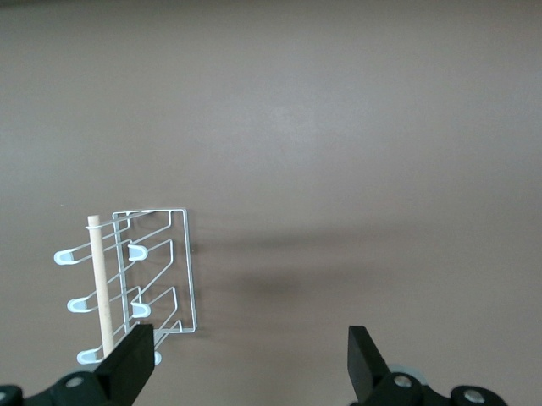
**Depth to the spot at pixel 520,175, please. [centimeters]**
About 53.3 cm

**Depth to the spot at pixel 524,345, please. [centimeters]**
About 56.7 cm

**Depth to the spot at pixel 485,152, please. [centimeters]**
About 53.2 cm

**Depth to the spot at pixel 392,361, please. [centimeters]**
About 58.6 cm

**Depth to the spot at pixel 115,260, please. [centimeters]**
About 59.3 cm

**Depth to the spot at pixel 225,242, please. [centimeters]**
About 57.8 cm

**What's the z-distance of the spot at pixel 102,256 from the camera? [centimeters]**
About 42.7 cm

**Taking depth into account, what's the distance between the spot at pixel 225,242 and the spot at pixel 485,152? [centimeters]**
About 45.9 cm

